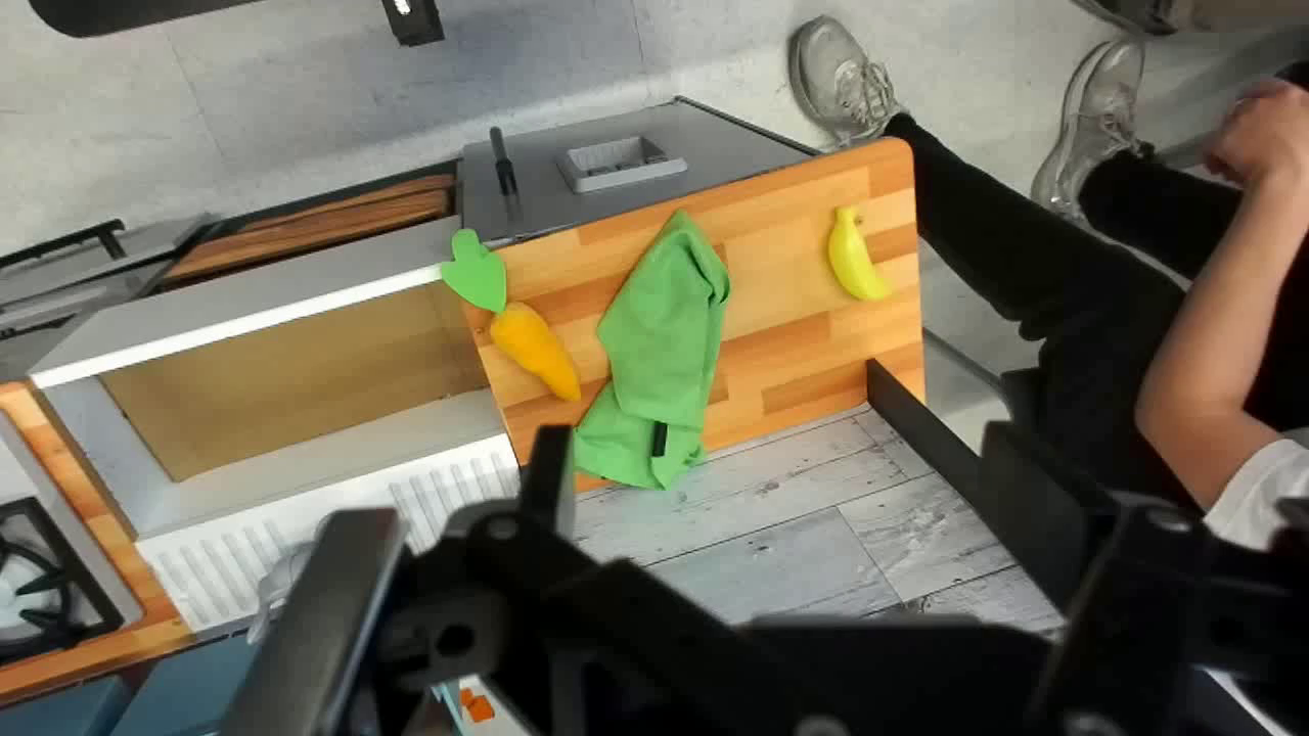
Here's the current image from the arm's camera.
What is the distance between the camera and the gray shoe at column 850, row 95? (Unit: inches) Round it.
41 in
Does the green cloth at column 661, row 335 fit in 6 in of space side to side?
yes
